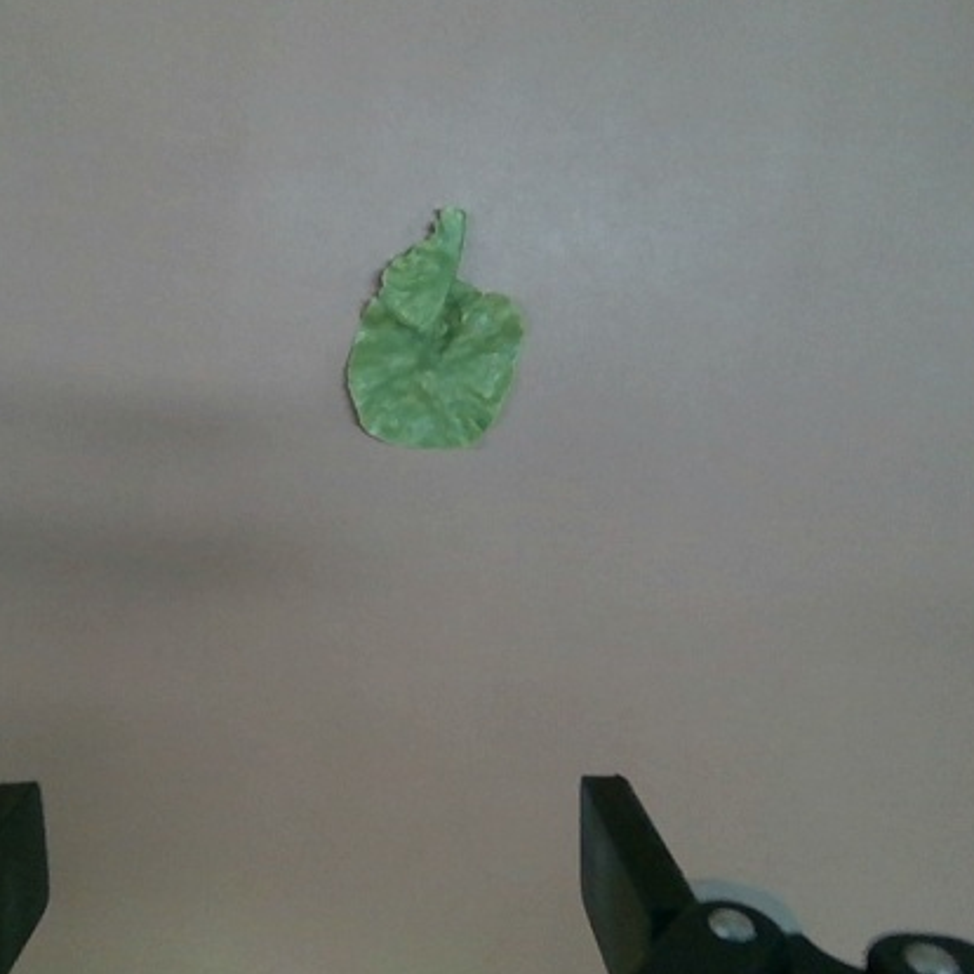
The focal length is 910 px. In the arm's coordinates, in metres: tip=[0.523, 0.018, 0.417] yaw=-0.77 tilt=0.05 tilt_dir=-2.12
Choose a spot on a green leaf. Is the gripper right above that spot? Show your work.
Green leaf: pixel (434, 351)
Where the gripper would land: (344, 446)
Offset right in the picture ~ 0.057 m
Offset up in the picture ~ 0.058 m
Picture right, in the arm's axes = (cos(yaw), sin(yaw)) = (cos(-0.77), sin(-0.77)) = (0.718, -0.696)
Picture up, in the arm's axes = (-sin(yaw), cos(yaw)) = (0.696, 0.718)
Move = offset right * picture right + offset up * picture up = 0.057 * (0.718, -0.696) + 0.058 * (0.696, 0.718) = (0.081, 0.002) m
Target = tip + move = (0.523, 0.018) + (0.081, 0.002) = (0.604, 0.020) m
Length of the move = sqrt(0.081**2 + 0.002**2) = 0.081 m
Lined up (within 0.02 m)? 0.081 >= 0.02, so no
